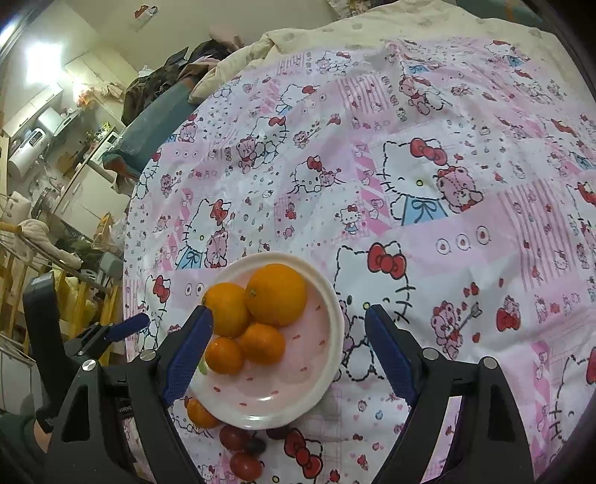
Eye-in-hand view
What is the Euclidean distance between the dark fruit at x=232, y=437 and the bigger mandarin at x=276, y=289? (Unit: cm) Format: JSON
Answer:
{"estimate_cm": 17.0}
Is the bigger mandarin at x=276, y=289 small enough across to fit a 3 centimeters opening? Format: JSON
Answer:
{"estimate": false}
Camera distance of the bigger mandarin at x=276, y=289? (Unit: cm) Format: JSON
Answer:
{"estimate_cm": 21.0}
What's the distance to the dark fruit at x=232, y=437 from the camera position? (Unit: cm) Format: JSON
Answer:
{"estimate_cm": 17.3}
